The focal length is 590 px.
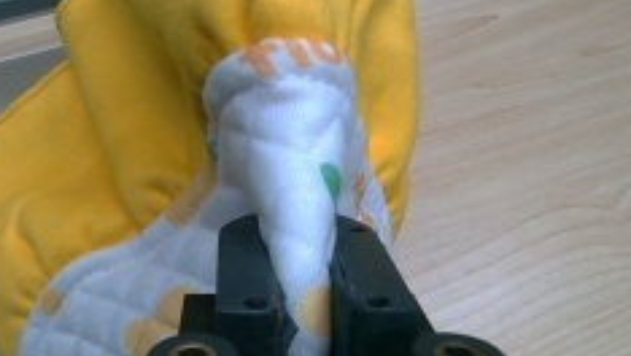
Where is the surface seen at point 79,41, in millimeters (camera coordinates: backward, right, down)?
(-159, -66, -38)

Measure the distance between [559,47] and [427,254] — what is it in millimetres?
205

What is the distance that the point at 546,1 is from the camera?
0.470 metres

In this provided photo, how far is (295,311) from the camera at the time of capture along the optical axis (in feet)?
0.277

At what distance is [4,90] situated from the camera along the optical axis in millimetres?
294

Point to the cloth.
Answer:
[227,68]

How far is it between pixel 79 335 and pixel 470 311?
22.7 cm

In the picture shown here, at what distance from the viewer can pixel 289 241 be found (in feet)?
0.287

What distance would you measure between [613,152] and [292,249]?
36.0 cm

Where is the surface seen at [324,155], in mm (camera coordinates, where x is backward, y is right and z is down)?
(-93, 1, -3)

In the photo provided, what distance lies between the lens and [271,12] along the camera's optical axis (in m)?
0.097

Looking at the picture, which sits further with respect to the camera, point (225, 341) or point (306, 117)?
point (306, 117)

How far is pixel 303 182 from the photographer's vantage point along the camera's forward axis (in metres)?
0.089

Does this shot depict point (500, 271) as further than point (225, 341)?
Yes

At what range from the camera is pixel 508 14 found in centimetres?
45.4

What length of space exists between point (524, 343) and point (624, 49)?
24.9 cm

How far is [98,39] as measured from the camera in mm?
157

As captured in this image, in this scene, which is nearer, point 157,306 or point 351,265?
point 351,265
